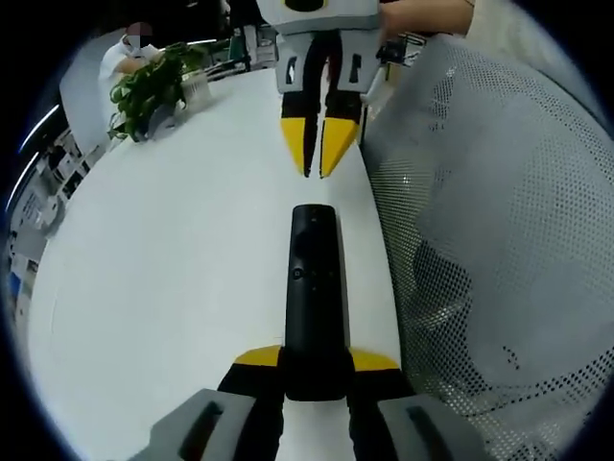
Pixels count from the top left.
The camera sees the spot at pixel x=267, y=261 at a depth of 165mm.
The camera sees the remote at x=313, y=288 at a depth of 135mm.
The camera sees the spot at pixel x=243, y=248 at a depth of 173mm.
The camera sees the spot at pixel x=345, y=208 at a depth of 195mm.
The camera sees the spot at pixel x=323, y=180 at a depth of 219mm.
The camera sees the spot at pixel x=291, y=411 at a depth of 102mm.
